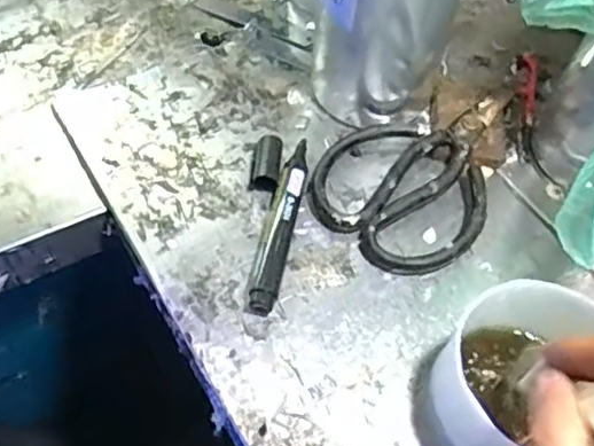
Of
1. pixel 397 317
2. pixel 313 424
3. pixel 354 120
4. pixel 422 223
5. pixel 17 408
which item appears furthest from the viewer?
pixel 17 408

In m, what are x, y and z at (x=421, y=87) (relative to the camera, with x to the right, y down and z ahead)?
(0.085, -0.093, 0.477)

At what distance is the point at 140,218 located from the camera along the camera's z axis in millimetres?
419

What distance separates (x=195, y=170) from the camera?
0.445 m

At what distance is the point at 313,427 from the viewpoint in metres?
0.355

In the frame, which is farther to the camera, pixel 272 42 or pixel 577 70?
pixel 272 42

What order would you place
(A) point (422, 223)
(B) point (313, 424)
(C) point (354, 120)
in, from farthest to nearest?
(C) point (354, 120)
(A) point (422, 223)
(B) point (313, 424)

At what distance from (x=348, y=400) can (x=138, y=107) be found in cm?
24.3

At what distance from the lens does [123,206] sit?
0.421m

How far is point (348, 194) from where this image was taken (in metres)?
0.445

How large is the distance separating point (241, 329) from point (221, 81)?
194 millimetres

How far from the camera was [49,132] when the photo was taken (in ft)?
1.498

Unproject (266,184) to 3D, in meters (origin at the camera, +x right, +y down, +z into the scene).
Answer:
(-0.019, -0.024, 0.430)

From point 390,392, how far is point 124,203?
19.4 cm

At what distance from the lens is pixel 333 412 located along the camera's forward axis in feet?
1.186

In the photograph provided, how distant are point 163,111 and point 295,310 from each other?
174mm

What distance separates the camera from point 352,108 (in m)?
0.483

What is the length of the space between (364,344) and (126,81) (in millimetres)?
250

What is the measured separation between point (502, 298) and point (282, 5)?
31.0 cm

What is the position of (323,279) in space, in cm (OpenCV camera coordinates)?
(1.6, 3.3, 40.7)

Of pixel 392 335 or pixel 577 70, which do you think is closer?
pixel 392 335

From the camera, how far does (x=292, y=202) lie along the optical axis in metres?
0.424

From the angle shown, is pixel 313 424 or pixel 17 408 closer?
pixel 313 424
